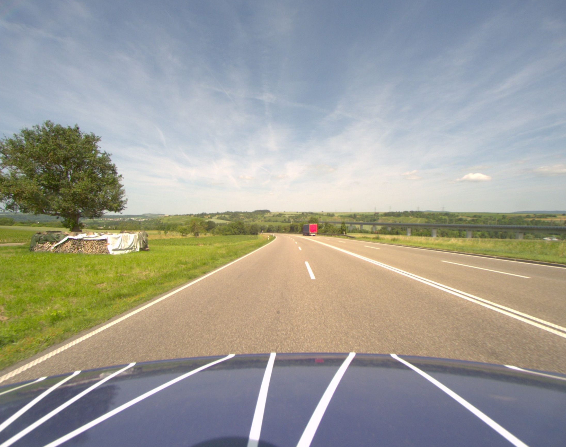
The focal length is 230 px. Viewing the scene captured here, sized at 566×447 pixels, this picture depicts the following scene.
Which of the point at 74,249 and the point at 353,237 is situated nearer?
the point at 74,249

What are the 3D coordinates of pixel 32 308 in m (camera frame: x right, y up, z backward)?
(-6.06, -2.05, -5.31)

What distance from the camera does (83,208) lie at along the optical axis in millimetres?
21193

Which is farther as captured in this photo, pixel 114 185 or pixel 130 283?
pixel 114 185

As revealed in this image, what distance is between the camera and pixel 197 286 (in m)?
7.25

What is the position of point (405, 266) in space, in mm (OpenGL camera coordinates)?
(5558, -1966, -10798)

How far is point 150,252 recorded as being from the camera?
19.7m

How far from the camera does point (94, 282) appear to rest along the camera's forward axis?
314 inches

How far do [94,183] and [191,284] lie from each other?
21.5m

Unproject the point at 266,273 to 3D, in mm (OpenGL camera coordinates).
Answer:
(-671, -2033, -9268)

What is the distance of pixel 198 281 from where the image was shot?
8093mm

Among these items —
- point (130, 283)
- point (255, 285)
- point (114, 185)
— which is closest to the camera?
point (255, 285)

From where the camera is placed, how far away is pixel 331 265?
11015 millimetres

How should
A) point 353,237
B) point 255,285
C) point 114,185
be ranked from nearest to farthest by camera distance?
point 255,285, point 114,185, point 353,237

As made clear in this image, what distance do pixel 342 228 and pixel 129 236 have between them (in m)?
49.2

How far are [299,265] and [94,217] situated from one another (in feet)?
76.8

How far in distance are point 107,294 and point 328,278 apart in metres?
7.12

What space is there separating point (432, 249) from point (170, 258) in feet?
62.4

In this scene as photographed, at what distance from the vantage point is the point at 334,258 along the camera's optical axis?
1367 centimetres

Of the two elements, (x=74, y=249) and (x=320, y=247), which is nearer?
(x=74, y=249)

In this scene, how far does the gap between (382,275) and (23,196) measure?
26663mm

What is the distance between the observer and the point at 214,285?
7318 mm

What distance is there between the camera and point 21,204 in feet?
66.2
